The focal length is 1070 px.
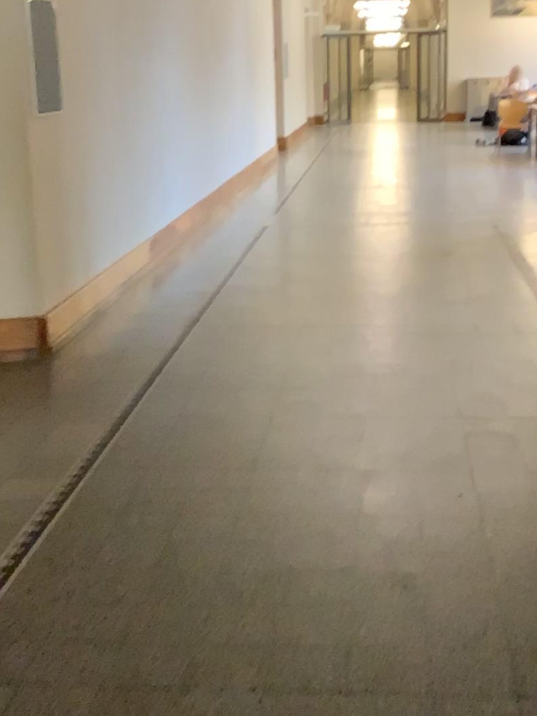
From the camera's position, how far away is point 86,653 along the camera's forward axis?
284cm

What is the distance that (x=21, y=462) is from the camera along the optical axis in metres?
4.18

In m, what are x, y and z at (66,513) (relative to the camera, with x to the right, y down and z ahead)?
(-0.68, 0.52, 3.69)

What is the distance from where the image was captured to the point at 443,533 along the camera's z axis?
3.44m

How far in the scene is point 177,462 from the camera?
408 cm

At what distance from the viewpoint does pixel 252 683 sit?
2679 millimetres

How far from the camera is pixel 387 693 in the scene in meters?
2.62

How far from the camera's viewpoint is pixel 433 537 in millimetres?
3408

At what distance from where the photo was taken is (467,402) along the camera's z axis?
4.56 meters

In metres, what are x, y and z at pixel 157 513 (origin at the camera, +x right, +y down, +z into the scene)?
(-0.37, 0.52, 3.66)

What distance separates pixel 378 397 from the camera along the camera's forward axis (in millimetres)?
4639
